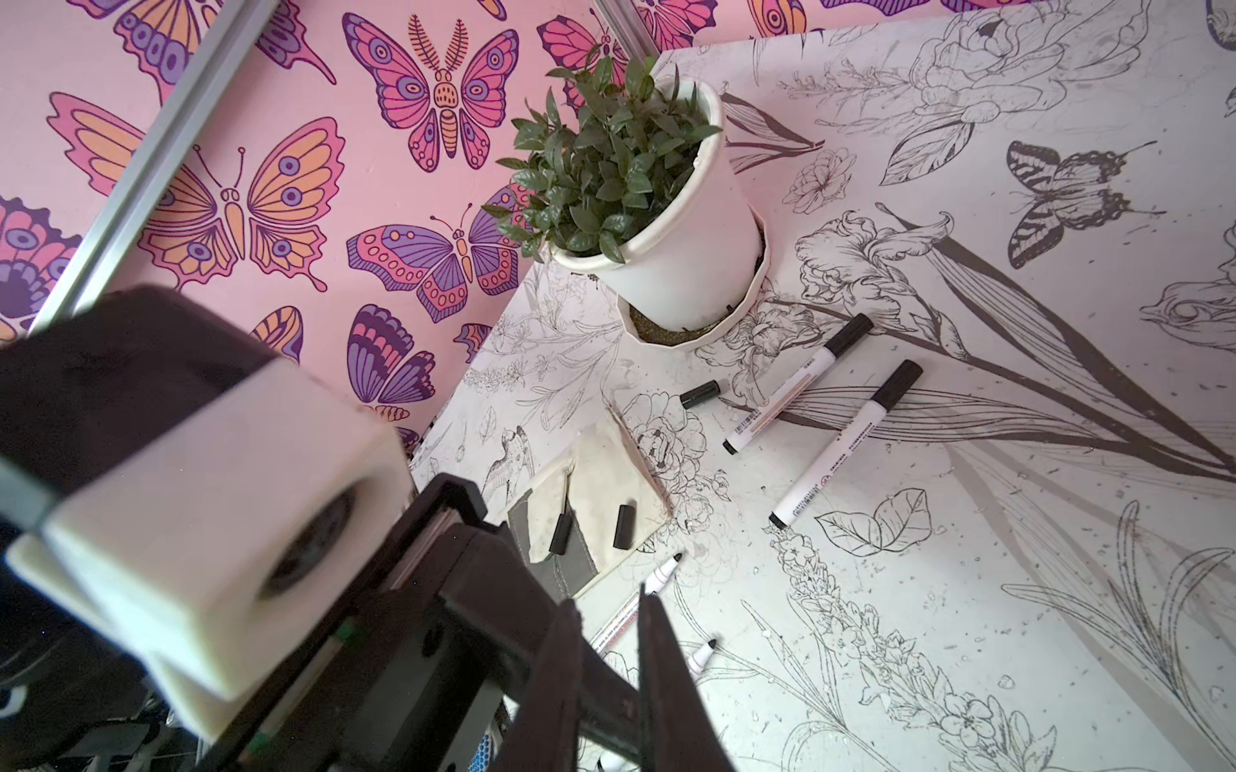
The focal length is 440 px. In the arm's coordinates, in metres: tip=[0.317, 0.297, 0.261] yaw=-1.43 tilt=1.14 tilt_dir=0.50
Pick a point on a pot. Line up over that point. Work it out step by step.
Pot: at (684, 275)
Spot straight below the gripper: (601, 624)
Error right in the picture: about -0.038 m (measured parallel to the ground, though from here the point appears right of the landing spot)
Error up in the picture: about 0.241 m
Picture right, in the arm's axes = (cos(yaw), sin(yaw)) = (cos(-1.43), sin(-1.43)) = (0.140, -0.990)
Picture up, in the arm's axes = (-sin(yaw), cos(yaw)) = (0.990, 0.140)
Move = error right * picture right + error up * picture up = -0.038 * (0.140, -0.990) + 0.241 * (0.990, 0.140) = (0.233, 0.071) m
Goal = tip + move = (0.317, 0.297) + (0.233, 0.071) = (0.550, 0.368) m
Distance to move = sqrt(0.233^2 + 0.071^2) = 0.244 m
Lined up before the move (within 0.02 m)? 0.244 >= 0.02, so no
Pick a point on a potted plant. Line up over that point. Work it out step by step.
Potted plant: at (637, 213)
Spot straight below the gripper: (601, 624)
Error right in the picture: about -0.042 m (measured parallel to the ground, though from here the point appears right of the landing spot)
Error up in the picture: about 0.251 m
Picture right, in the arm's axes = (cos(yaw), sin(yaw)) = (cos(-1.43), sin(-1.43)) = (0.140, -0.990)
Picture up, in the arm's axes = (-sin(yaw), cos(yaw)) = (0.990, 0.140)
Move = error right * picture right + error up * picture up = -0.042 * (0.140, -0.990) + 0.251 * (0.990, 0.140) = (0.243, 0.077) m
Goal = tip + move = (0.317, 0.297) + (0.243, 0.077) = (0.560, 0.374) m
Distance to move = sqrt(0.243^2 + 0.077^2) = 0.255 m
Lined up before the move (within 0.02 m)? 0.255 >= 0.02, so no
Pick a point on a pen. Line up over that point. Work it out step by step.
Pen: at (873, 411)
Spot straight below the gripper: (601, 624)
Error right in the picture: about 0.052 m
Error up in the picture: about 0.126 m
Picture right, in the arm's axes = (cos(yaw), sin(yaw)) = (cos(-1.43), sin(-1.43)) = (0.140, -0.990)
Picture up, in the arm's axes = (-sin(yaw), cos(yaw)) = (0.990, 0.140)
Move = error right * picture right + error up * picture up = 0.052 * (0.140, -0.990) + 0.126 * (0.990, 0.140) = (0.132, -0.034) m
Goal = tip + move = (0.317, 0.297) + (0.132, -0.034) = (0.449, 0.263) m
Distance to move = sqrt(0.132^2 + (-0.034)^2) = 0.136 m
Lined up before the move (within 0.02 m)? 0.136 >= 0.02, so no
